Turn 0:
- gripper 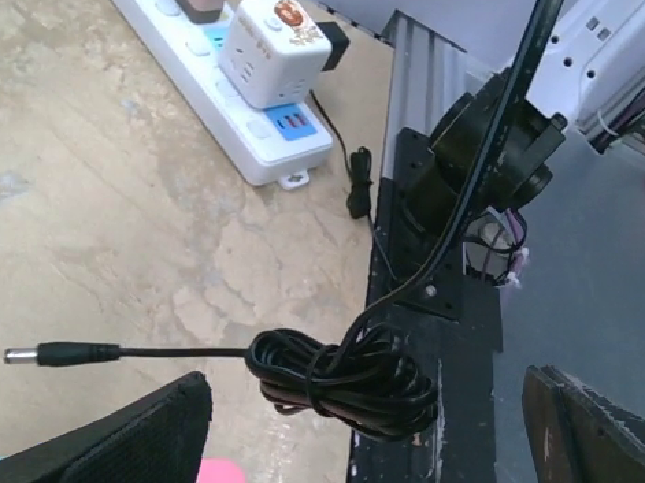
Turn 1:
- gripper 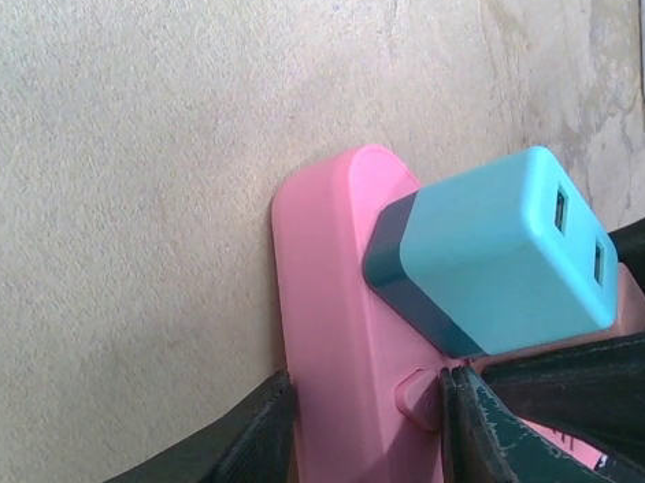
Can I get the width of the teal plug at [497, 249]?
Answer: Just about 5.1 centimetres.
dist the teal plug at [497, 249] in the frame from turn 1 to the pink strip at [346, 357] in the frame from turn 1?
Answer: About 4.5 centimetres apart.
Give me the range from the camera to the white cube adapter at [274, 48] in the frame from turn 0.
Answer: It's 41.4 centimetres away.
